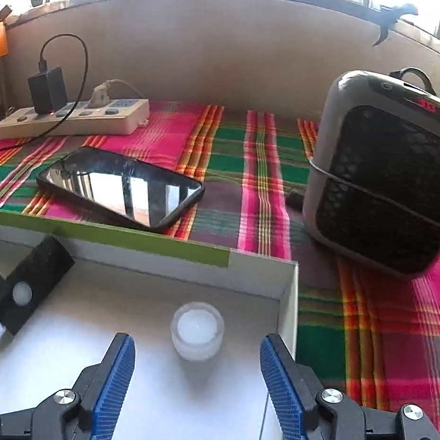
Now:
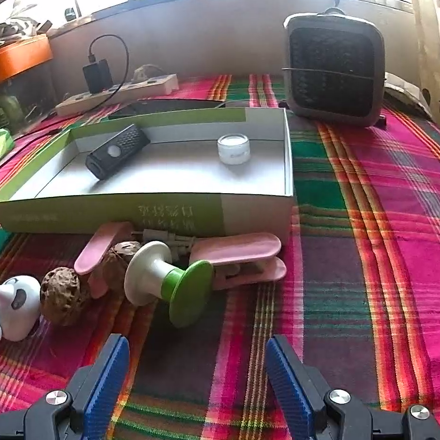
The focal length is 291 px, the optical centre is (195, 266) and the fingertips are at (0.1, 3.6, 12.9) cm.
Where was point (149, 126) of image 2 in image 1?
[78, 238]
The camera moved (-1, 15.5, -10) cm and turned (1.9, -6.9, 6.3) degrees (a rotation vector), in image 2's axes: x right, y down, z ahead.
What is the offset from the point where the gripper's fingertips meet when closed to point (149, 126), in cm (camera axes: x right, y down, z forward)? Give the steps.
In image 1: (78, 238)
Lens distortion: too large to triangulate
Depth by eye: about 27.5 cm
Right of the camera: about -4.7 cm
Down from the camera: about -14.5 cm
From the fingertips = (right, down, depth) - fingertips = (-4.7, -14.5, 27.5) - (0.1, 3.6, 12.9) = (-4.8, -18.1, 14.6) cm
Is that point where the fingertips would close? no
